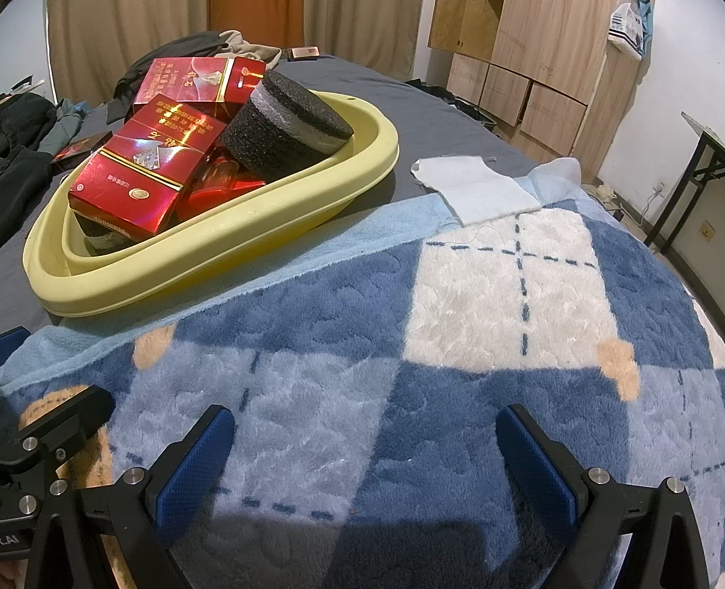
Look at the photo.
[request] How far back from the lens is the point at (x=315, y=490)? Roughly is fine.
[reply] 123 millimetres
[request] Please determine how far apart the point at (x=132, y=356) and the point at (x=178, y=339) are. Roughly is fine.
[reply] 32 millimetres
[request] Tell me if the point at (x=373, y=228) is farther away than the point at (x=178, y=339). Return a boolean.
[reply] True
